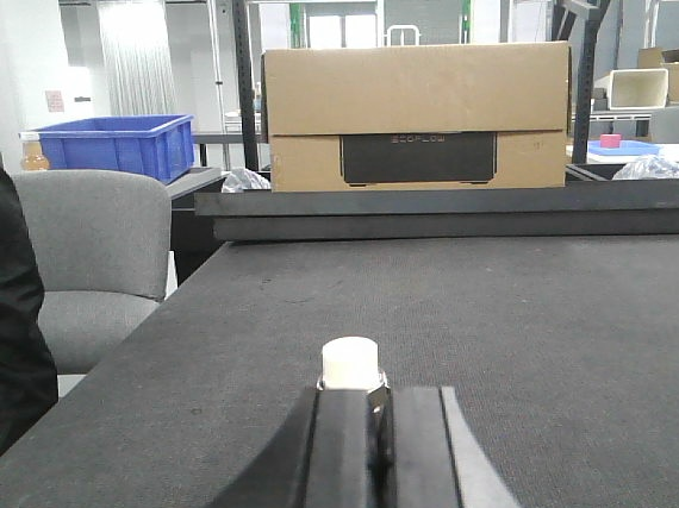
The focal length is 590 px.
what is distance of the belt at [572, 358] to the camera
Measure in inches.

20.7 inches

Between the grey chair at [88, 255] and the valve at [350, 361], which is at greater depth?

the grey chair

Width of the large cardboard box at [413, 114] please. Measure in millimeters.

212 millimeters

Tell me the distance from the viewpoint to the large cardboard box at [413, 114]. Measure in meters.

0.872 meters

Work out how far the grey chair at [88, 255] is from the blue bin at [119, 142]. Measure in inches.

14.6 inches

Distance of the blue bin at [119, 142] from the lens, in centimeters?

136.4 centimeters

